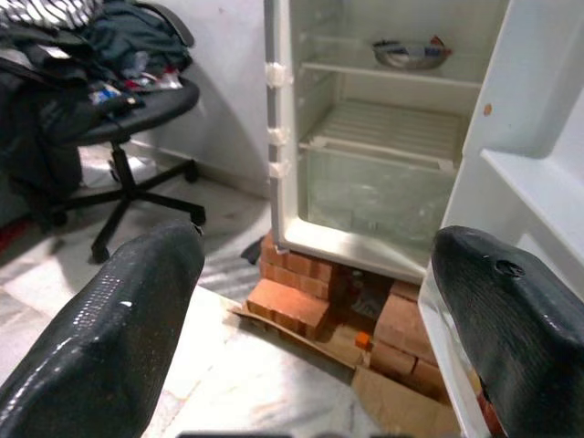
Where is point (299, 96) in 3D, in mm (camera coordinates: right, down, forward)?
(12, -264, 784)

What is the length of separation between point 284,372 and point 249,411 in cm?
11.6

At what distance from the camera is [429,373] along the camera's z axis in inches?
30.48

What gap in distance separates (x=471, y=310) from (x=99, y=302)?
0.244ft

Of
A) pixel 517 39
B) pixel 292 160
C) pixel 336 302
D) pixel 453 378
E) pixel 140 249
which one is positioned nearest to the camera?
pixel 140 249

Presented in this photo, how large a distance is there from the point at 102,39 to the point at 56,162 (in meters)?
0.36

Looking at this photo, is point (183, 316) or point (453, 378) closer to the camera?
point (183, 316)

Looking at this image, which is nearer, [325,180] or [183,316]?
[183,316]

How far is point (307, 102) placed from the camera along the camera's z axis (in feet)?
2.71

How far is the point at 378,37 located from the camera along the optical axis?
0.87 metres

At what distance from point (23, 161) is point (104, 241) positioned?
356mm

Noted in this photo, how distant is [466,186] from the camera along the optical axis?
1.706 ft

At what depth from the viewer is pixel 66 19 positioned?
957 millimetres

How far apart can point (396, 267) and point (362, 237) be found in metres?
0.12

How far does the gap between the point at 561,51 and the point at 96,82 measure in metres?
1.01

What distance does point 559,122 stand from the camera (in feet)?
1.38

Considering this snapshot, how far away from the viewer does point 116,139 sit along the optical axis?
993 millimetres

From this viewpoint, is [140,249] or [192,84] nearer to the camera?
[140,249]

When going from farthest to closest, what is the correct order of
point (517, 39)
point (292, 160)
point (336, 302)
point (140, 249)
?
point (336, 302)
point (292, 160)
point (517, 39)
point (140, 249)

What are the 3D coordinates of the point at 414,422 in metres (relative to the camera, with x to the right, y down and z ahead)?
(0.251, 0.421, 0.763)

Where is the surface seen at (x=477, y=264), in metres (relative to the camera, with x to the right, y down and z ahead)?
(0.039, 0.009, 0.078)

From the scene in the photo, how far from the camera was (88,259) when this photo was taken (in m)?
1.17

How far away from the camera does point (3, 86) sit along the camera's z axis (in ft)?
2.74
